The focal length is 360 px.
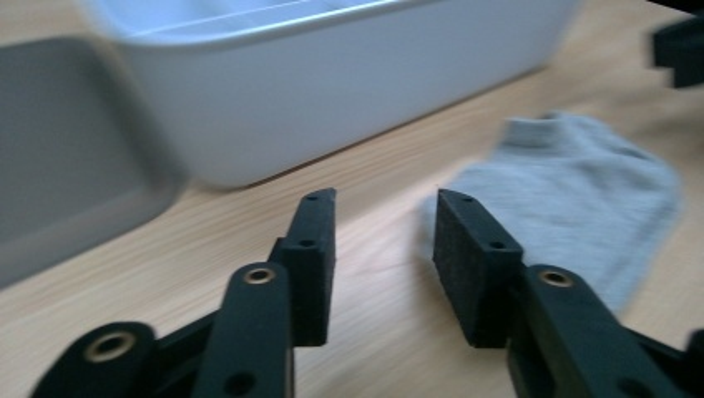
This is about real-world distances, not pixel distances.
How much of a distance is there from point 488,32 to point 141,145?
20.5 centimetres

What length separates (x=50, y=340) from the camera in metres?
0.127

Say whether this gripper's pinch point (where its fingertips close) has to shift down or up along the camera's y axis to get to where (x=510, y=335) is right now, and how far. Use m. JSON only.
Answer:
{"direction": "down", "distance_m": 0.022}

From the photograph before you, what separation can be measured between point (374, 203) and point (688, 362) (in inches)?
5.24

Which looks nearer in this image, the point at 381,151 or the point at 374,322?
the point at 374,322

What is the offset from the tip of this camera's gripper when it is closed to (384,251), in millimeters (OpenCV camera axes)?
(5, 16, 49)

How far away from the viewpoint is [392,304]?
0.144 meters

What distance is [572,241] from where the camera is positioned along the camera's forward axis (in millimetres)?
162

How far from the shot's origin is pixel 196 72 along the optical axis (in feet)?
0.431

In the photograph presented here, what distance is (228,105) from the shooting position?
0.477 ft

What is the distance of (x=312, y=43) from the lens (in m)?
0.146

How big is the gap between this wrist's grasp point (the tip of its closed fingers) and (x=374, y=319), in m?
0.047

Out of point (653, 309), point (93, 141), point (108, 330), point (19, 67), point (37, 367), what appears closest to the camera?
point (108, 330)

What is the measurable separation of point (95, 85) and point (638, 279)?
1.047 ft

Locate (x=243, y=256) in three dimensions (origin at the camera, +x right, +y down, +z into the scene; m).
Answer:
(-0.047, 0.025, 0.155)

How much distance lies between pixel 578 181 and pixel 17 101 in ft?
1.050

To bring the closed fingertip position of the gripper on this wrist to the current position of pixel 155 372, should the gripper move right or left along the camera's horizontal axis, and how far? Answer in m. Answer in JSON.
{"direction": "left", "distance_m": 0.042}

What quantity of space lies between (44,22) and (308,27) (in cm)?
27.7

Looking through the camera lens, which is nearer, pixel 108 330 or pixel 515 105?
pixel 108 330

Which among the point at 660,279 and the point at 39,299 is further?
the point at 660,279

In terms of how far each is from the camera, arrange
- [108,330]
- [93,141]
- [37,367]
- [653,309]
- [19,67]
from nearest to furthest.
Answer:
1. [108,330]
2. [37,367]
3. [653,309]
4. [93,141]
5. [19,67]

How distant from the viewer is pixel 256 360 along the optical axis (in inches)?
2.07

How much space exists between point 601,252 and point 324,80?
0.480 ft

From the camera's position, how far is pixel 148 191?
175 millimetres

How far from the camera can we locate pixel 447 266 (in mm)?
97

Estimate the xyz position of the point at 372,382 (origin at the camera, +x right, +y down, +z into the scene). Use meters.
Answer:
(0.007, 0.063, 0.124)

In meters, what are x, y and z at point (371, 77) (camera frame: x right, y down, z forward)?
(0.009, -0.060, 0.178)
